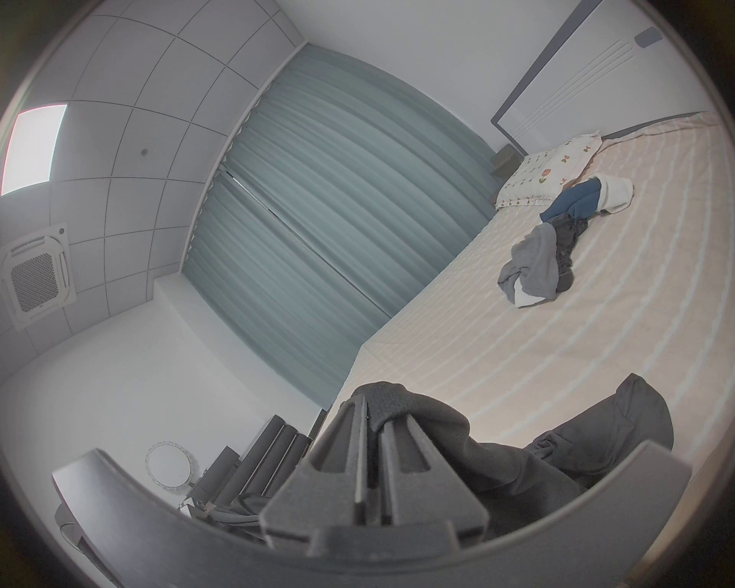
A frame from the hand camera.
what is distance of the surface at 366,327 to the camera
190.9 centimeters
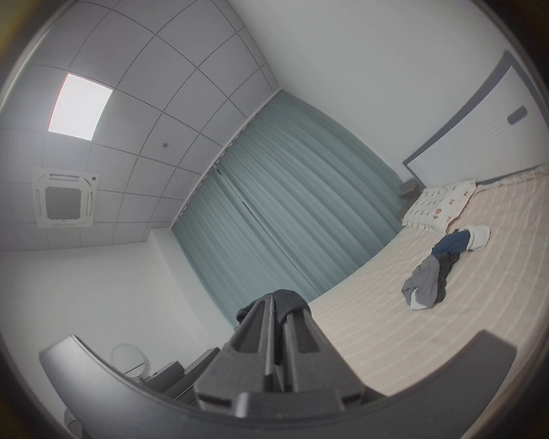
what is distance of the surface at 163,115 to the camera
121.7 centimeters
